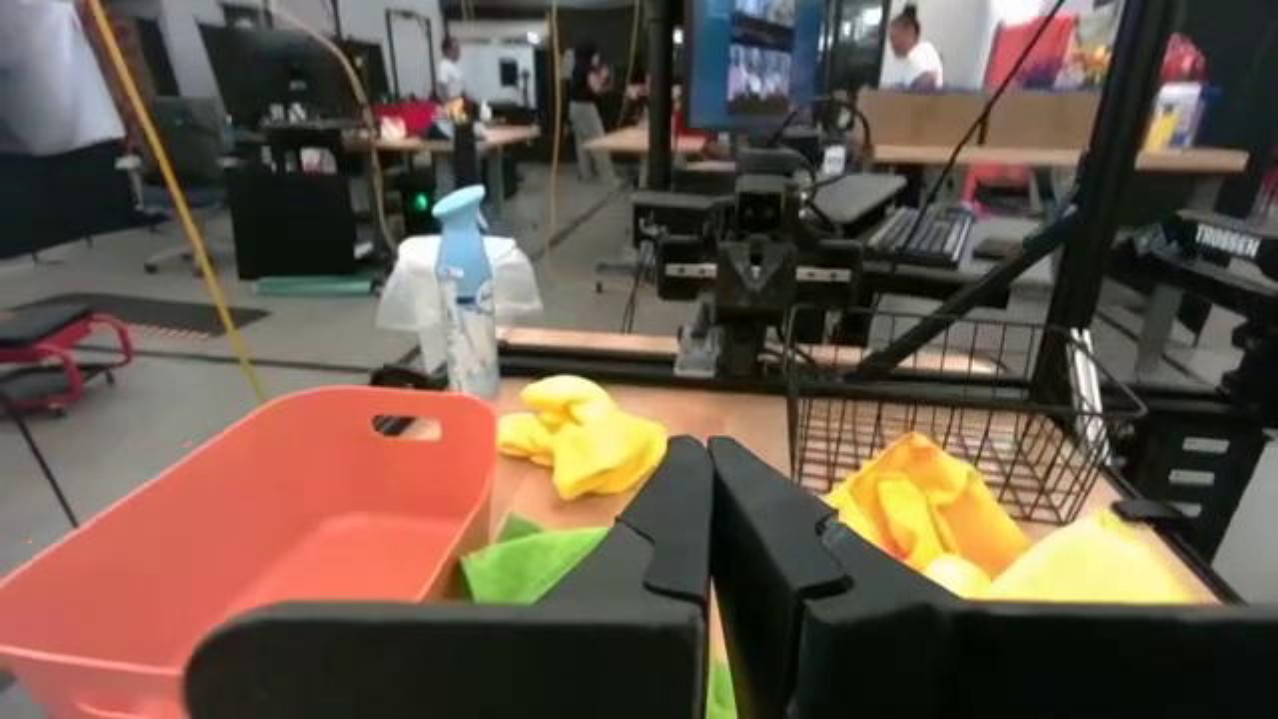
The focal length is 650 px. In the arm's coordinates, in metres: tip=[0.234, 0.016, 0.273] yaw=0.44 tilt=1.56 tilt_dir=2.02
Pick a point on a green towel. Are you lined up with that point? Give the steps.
Green towel: at (522, 566)
Going straight down, the gripper lands: below the picture
Error right in the picture ≈ -0.093 m
Error up in the picture ≈ 0.264 m
Picture right, in the arm's axes = (cos(yaw), sin(yaw)) = (cos(0.44), sin(0.44)) = (0.905, 0.426)
Picture up, in the arm's axes = (-sin(yaw), cos(yaw)) = (-0.426, 0.905)
Move = error right * picture right + error up * picture up = -0.093 * (0.905, 0.426) + 0.264 * (-0.426, 0.905) = (-0.197, 0.199) m
Target = tip + move = (0.234, 0.016) + (-0.197, 0.199) = (0.037, 0.215) m
Distance to move = sqrt((-0.197)^2 + 0.199^2) = 0.280 m
Lined up (within 0.02 m)? 0.280 >= 0.02, so no
